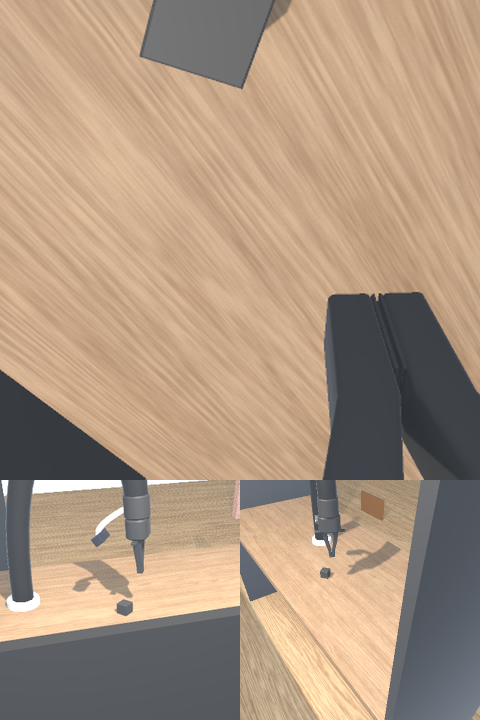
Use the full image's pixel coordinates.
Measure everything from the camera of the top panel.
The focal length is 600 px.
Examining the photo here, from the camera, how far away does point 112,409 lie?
0.305 metres

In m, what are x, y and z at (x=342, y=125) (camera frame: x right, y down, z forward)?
(0.036, -0.040, 0.212)

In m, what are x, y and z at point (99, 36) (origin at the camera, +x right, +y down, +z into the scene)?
(-0.044, -0.064, 0.190)

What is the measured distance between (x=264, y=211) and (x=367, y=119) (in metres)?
0.052

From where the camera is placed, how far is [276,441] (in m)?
0.326

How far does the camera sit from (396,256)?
0.249 m

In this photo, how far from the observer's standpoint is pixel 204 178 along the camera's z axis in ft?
0.730

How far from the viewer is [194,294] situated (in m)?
0.258

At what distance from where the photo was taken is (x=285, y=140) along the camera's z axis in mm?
214

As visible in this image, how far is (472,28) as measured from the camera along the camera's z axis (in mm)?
192

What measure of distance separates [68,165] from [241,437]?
7.16 inches

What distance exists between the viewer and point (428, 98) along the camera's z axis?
20.6cm

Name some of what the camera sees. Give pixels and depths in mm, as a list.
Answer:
- cube (207, 36): 161 mm
